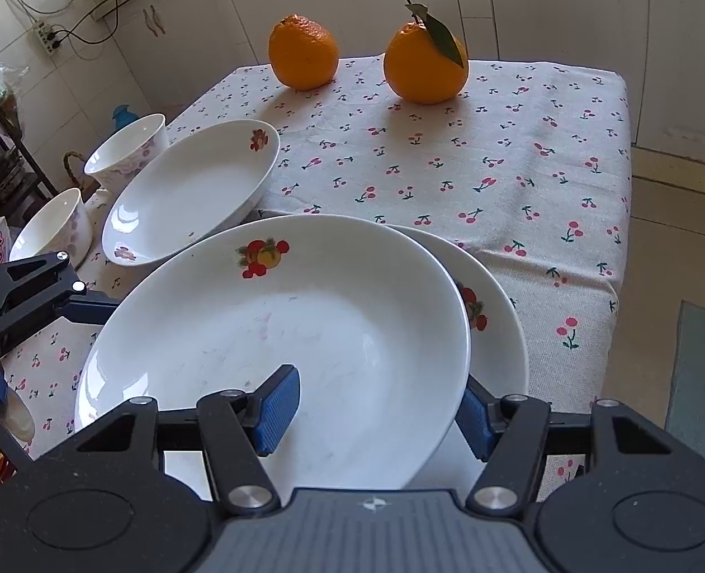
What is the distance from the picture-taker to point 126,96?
166.7cm

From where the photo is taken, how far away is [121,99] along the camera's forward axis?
5.416 ft

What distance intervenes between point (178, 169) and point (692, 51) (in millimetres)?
1046

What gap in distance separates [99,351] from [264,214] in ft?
0.61

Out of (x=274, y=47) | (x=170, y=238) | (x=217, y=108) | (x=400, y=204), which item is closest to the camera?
(x=400, y=204)

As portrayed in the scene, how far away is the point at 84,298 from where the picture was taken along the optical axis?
0.20 metres

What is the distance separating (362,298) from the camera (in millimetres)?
184

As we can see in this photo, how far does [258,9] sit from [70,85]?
1013 mm

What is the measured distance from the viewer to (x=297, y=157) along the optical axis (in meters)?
0.37

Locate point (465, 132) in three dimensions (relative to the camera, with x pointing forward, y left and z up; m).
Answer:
(0.328, -0.095, 0.130)

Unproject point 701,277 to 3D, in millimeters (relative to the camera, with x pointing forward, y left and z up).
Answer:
(709, -797, 17)

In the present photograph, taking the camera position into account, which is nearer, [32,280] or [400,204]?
[32,280]

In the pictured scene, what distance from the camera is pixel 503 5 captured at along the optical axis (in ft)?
2.56

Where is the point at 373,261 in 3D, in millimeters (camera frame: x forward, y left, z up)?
(182, -9, 11)

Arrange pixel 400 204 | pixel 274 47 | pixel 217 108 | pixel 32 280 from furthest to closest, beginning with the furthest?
pixel 217 108, pixel 274 47, pixel 400 204, pixel 32 280

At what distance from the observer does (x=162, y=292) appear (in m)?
0.19

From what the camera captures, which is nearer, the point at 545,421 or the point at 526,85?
the point at 545,421

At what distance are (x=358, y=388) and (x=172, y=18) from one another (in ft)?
5.58

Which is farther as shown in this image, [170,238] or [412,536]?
[170,238]

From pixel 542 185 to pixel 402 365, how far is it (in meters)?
0.19

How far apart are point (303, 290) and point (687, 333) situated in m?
0.85

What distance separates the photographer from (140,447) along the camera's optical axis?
2.71 inches

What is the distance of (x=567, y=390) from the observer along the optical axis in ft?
0.58
